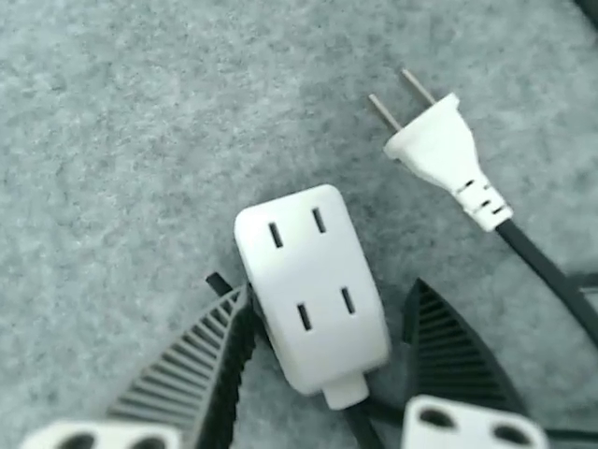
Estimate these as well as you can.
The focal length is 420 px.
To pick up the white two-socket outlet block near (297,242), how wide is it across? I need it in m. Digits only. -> 0.032
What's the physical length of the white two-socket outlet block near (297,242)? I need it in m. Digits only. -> 0.061
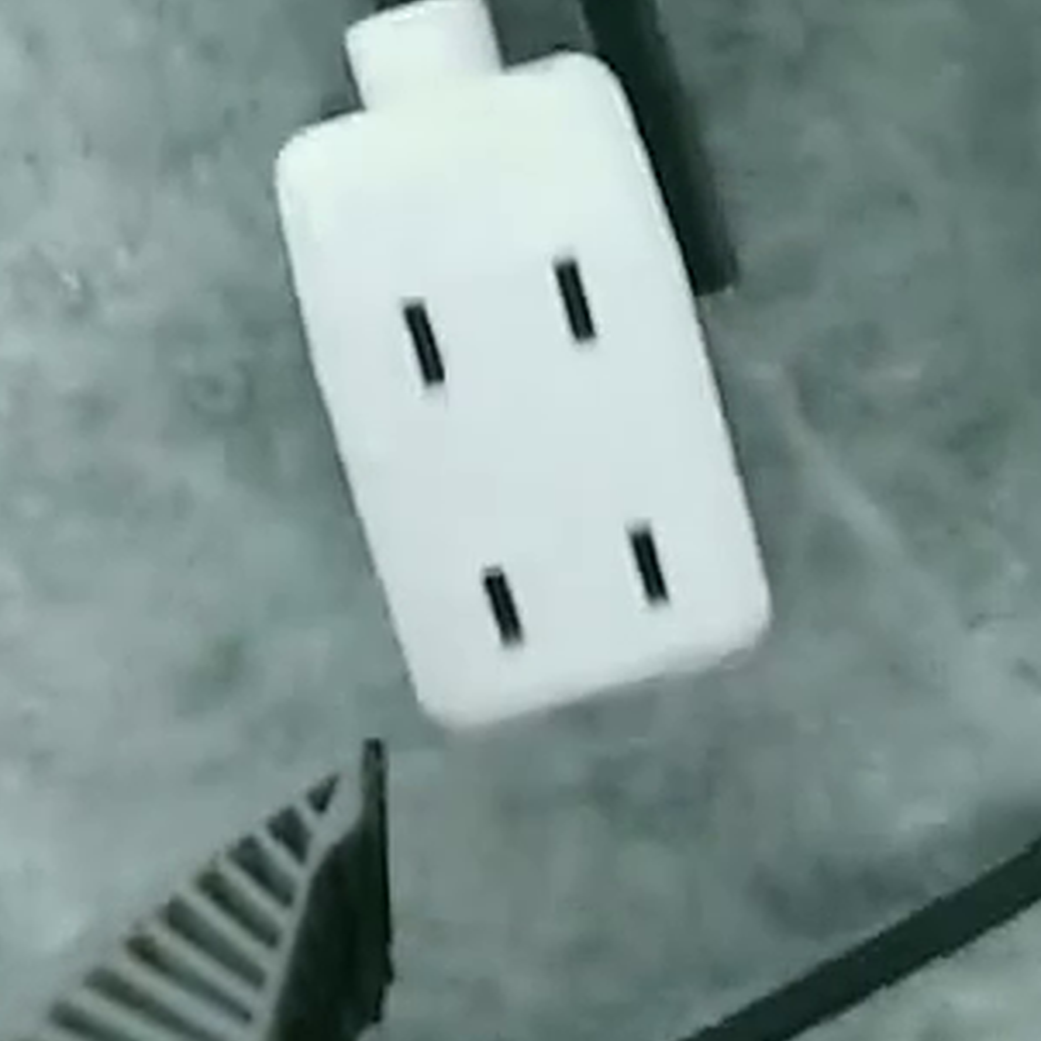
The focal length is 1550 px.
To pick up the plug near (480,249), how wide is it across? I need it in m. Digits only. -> 0.030
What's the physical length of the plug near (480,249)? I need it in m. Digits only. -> 0.057
